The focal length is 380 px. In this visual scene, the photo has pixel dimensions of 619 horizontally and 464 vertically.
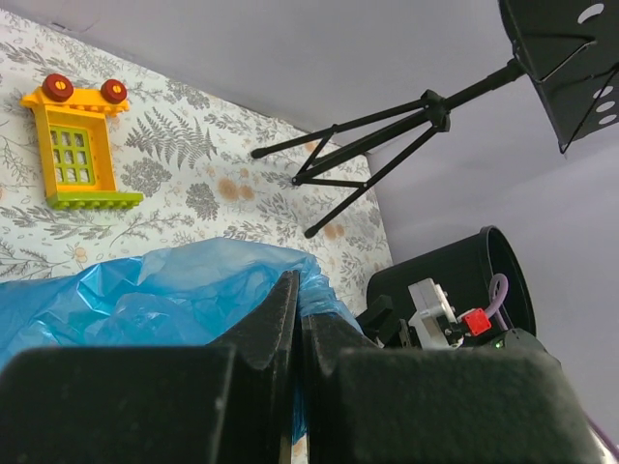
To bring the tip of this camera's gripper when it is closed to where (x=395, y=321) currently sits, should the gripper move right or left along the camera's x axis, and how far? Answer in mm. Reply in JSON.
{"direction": "right", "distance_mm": 103}

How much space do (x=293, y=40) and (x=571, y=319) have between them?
0.759 metres

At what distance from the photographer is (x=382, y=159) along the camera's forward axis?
3.481 ft

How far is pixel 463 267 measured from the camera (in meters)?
0.691

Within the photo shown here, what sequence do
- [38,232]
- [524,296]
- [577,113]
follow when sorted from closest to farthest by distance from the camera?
[38,232], [577,113], [524,296]

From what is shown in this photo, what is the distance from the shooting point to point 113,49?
54.0cm

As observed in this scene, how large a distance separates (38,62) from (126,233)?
23.1 centimetres

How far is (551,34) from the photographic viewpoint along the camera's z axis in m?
0.387

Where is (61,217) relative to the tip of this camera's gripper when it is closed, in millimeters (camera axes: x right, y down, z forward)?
(-269, -39, 273)

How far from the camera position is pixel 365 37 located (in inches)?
25.09

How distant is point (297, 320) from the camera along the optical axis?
0.317 feet

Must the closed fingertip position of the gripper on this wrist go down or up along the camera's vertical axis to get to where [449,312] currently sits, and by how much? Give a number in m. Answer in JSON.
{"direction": "down", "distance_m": 0.049}

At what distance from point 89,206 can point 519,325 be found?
2.633ft

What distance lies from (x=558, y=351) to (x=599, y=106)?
1.624 feet

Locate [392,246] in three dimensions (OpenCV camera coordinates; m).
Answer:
(0.244, 0.028, 1.025)

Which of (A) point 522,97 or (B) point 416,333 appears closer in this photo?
(B) point 416,333

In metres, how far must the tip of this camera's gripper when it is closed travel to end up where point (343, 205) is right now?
0.544

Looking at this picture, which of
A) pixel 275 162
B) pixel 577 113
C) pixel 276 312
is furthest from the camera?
pixel 275 162

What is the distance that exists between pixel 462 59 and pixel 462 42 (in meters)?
0.054

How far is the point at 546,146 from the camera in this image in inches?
31.67

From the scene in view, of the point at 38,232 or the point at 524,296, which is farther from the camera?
the point at 524,296

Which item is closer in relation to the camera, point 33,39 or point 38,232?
point 38,232

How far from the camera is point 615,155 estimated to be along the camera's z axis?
2.398 ft

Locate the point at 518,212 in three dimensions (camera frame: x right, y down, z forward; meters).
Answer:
(0.481, -0.052, 0.834)

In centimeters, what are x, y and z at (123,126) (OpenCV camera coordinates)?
(-24.4, -14.9, 51.4)

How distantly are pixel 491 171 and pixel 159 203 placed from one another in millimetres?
736

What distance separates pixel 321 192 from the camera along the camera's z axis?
828 mm
